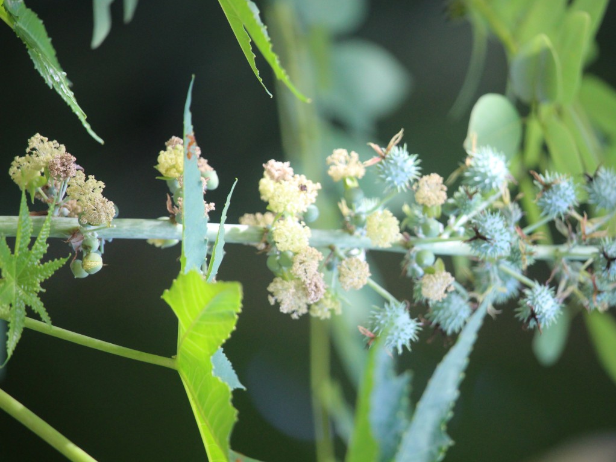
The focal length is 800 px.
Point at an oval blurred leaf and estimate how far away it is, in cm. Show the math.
Pixel: (572, 53)
Opposite edges: (566, 104), (578, 11)
Apparent size = sqrt((578 - 566)^2 + (104 - 11)^2) = 94 px
True size ≈ 3.5 cm
Depth = focal length * true size / apparent size = 800 * 3.5 / 94 = 29.8 cm
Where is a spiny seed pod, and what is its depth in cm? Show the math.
Pixel: (394, 325)
Opposite edges: (377, 306), (410, 348)
Apparent size = sqrt((410 - 377)^2 + (348 - 306)^2) = 53 px
True size ≈ 1.8 cm
Depth = focal length * true size / apparent size = 800 * 1.8 / 53 = 27.2 cm
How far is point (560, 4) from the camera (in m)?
0.339
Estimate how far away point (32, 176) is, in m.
0.225
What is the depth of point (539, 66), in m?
0.303
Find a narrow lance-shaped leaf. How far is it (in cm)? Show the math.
Pixel: (192, 199)
Opposite edges: (191, 78), (196, 269)
Apparent size = sqrt((196 - 191)^2 + (269 - 78)^2) = 191 px
True size ≈ 4.8 cm
Depth = focal length * true size / apparent size = 800 * 4.8 / 191 = 20.1 cm
